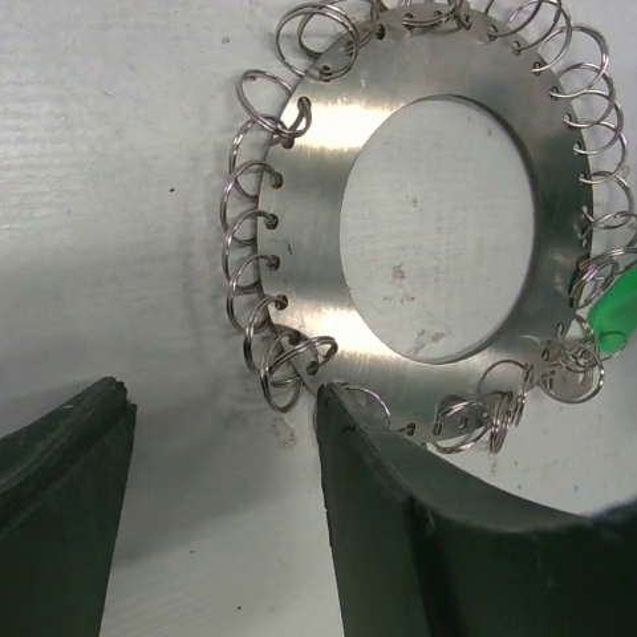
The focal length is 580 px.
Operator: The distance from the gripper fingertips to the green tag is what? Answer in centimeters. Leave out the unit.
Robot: 18.0
